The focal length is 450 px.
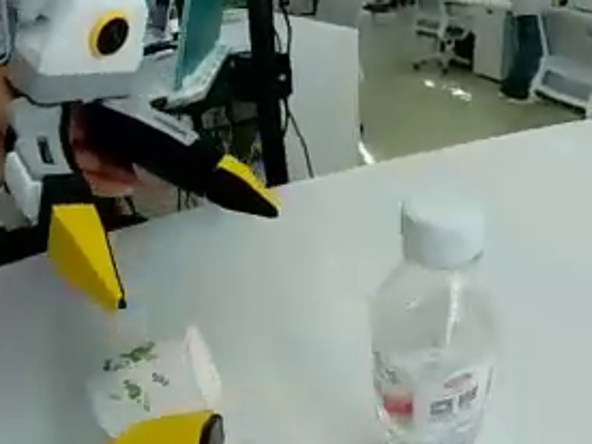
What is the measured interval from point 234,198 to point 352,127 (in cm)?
190.1

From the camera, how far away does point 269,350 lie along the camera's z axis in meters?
0.34

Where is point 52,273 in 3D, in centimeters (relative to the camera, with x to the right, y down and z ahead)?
(-28.7, 5.7, 46.8)

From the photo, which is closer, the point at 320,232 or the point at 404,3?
the point at 320,232

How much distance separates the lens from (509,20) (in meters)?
3.35

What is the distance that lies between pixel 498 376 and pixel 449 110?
3.16 m

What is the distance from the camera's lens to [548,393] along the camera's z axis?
0.26 m

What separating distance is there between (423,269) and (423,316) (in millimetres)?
19

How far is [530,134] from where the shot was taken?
0.68 metres

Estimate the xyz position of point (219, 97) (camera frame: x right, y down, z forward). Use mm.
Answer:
(-96, -146, 525)

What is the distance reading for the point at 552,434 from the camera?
0.23 meters

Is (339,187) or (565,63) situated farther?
(565,63)

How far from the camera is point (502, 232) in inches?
17.42

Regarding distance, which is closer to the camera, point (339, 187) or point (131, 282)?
point (131, 282)

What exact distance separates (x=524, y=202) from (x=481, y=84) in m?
3.77

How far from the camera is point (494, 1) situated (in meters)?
3.72

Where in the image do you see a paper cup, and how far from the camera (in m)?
(153, 380), 0.256 m

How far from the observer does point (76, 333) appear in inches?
14.99
